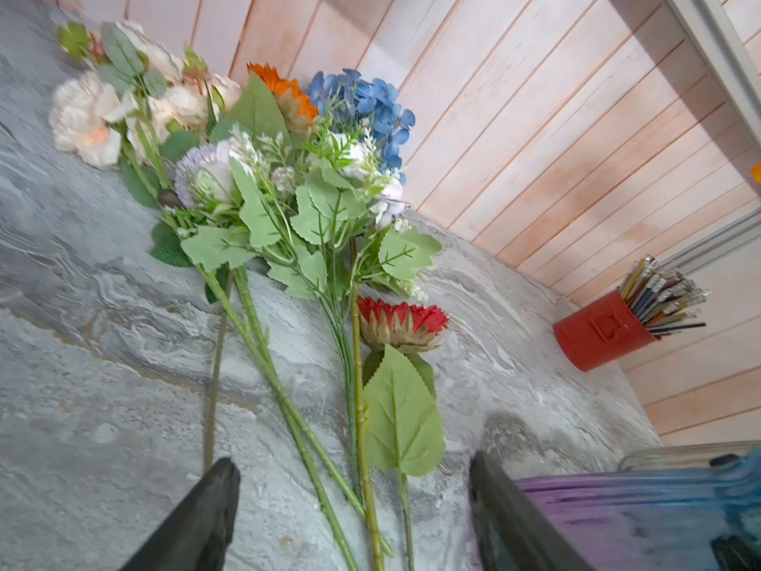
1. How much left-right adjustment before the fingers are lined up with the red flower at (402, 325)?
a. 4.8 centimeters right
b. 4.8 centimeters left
a
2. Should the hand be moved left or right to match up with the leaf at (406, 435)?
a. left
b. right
b
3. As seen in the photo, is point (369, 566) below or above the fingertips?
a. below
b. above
a
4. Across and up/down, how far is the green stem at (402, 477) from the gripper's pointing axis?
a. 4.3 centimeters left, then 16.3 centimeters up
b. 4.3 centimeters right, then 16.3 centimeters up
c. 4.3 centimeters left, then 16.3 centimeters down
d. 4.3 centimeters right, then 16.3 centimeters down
d
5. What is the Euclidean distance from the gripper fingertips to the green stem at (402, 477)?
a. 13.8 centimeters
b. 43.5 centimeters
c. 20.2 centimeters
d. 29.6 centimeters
c
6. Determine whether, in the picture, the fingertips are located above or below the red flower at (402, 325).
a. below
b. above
a
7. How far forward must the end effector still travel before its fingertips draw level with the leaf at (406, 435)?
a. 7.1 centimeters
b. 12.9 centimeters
b
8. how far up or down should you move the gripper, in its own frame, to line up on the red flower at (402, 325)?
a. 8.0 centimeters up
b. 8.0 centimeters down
b
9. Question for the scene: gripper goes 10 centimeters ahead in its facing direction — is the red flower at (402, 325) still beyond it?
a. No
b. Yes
b
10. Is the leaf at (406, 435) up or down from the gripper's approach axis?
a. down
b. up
a
